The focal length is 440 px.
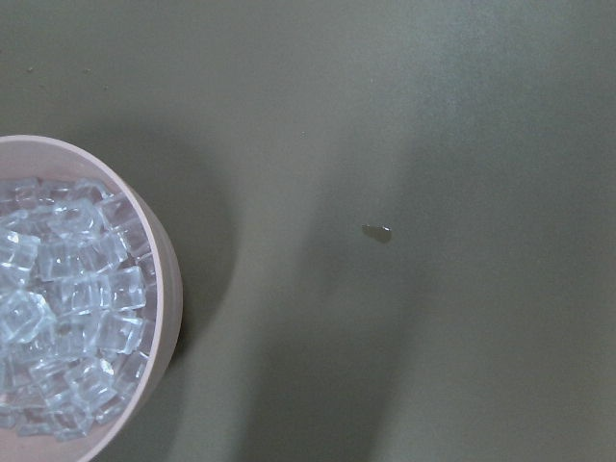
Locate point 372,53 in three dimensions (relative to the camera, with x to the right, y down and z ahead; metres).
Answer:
(0.048, -0.134, 0.339)

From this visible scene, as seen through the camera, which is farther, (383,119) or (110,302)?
(383,119)

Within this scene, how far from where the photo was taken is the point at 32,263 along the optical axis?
0.29 m

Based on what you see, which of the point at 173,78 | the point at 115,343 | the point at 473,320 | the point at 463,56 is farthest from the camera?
the point at 173,78

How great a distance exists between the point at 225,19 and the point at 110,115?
124 mm

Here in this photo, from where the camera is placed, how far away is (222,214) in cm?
34.1

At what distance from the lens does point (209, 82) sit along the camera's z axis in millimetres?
359

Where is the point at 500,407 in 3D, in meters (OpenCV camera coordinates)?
(0.125, 0.117, 0.292)

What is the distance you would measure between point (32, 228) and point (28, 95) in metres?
0.16

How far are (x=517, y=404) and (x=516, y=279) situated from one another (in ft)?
0.27

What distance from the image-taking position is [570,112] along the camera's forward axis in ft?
1.01

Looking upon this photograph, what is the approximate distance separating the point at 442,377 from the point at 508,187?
0.14 m

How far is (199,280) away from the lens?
0.34 metres

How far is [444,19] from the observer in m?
0.33

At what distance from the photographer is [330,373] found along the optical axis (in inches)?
12.30

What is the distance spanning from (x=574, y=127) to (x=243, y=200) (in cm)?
24.1

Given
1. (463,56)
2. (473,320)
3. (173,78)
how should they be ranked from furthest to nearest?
1. (173,78)
2. (463,56)
3. (473,320)

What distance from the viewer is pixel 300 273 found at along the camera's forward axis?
0.33m

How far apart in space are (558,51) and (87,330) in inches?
14.68

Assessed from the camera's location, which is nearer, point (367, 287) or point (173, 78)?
point (367, 287)

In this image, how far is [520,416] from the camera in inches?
11.38

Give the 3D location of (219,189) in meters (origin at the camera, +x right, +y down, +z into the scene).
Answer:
(-0.069, -0.031, 0.344)

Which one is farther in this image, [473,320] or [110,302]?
[473,320]
